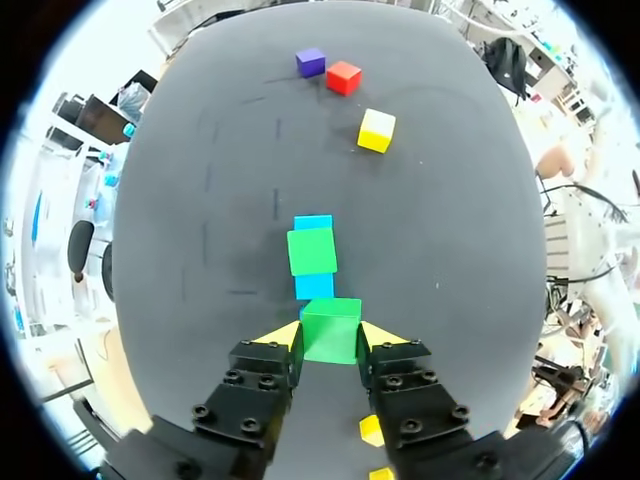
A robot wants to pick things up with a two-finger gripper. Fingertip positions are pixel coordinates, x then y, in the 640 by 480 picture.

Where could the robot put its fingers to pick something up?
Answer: [[283, 255], [348, 251]]

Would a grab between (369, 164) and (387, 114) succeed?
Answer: Yes

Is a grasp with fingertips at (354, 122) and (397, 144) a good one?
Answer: Yes

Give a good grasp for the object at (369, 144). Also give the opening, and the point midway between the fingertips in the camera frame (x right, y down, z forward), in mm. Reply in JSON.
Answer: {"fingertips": [[350, 128], [398, 143]], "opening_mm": 52, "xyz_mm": [47, -114, 196]}

